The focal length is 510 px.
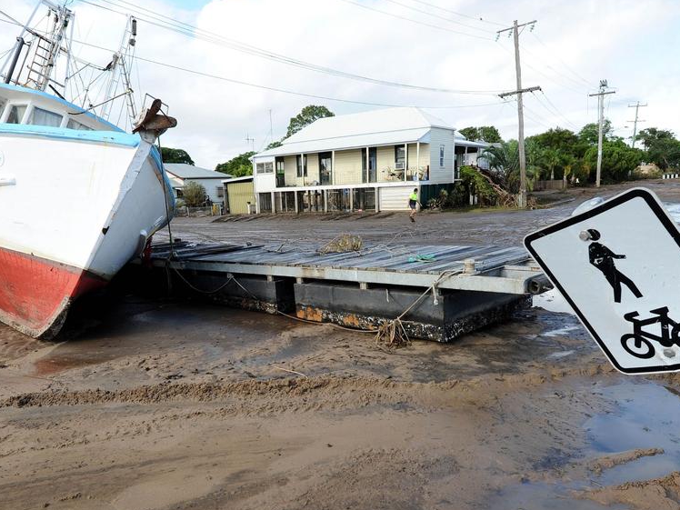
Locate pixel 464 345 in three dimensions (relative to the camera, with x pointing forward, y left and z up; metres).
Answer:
(6.39, -1.46, -1.07)

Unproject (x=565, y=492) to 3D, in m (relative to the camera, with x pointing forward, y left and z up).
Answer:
(3.37, -1.37, -1.46)

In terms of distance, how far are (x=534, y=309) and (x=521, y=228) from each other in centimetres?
1016

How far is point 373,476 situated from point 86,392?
124 inches

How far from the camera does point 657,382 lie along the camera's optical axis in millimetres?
5076

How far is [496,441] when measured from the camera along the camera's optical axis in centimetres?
402

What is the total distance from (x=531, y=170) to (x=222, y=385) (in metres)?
28.8

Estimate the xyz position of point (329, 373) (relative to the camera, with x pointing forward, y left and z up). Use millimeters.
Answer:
(5457, 129, -1241)

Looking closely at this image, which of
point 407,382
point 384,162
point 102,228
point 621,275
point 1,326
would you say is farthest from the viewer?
point 384,162

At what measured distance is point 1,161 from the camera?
21.6 feet

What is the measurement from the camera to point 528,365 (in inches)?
220

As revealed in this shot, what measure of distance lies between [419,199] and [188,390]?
78.2 feet

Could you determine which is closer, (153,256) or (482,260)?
(482,260)

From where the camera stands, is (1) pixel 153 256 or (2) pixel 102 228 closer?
(2) pixel 102 228

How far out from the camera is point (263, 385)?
16.7 ft

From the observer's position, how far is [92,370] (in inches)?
227

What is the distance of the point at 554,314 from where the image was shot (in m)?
7.70

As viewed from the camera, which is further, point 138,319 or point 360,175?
point 360,175

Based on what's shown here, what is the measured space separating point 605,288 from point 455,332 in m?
5.22

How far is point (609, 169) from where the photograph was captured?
47582mm

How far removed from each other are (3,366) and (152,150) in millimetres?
3349

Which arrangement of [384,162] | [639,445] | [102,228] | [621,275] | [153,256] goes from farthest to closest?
[384,162] → [153,256] → [102,228] → [639,445] → [621,275]

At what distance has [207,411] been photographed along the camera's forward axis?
4510 millimetres
